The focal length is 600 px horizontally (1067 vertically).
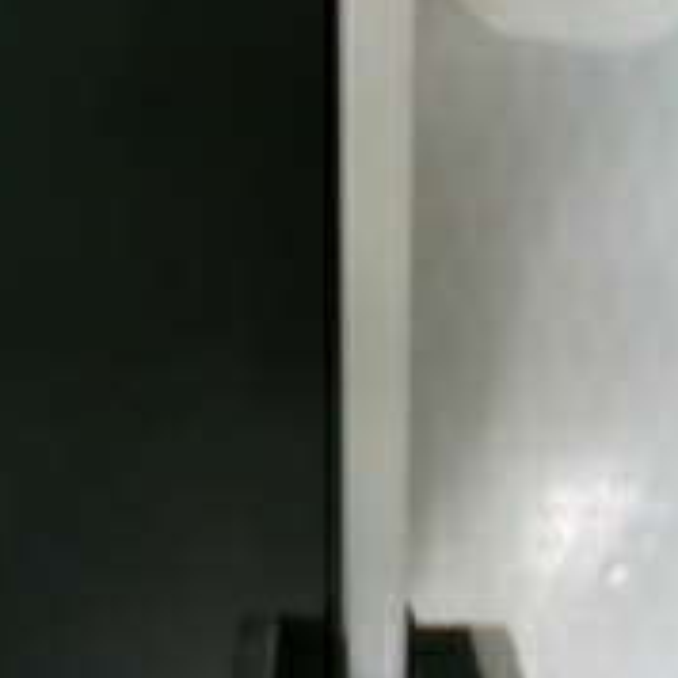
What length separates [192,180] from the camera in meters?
0.095

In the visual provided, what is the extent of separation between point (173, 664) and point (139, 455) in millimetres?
23

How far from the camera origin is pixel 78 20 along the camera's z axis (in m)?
0.091

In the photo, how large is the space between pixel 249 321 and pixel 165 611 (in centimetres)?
3.4

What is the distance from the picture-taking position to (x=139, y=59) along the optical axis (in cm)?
9.2

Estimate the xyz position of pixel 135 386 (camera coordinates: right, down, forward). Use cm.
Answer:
(-3.4, 0.4, 10.0)

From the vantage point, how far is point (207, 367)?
10.0 cm

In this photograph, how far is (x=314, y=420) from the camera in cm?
10.2

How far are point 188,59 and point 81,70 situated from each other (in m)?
0.016

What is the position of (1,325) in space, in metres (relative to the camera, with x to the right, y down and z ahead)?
(-0.055, -0.001, 0.098)

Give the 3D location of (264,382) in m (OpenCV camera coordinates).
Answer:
(-0.012, 0.004, 0.100)

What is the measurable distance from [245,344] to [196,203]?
0.050 ft

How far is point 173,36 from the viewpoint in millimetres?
91

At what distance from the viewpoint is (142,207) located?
0.095 metres

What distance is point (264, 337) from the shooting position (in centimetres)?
9.9

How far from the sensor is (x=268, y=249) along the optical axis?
0.318 feet

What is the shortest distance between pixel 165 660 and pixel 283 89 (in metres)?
0.061
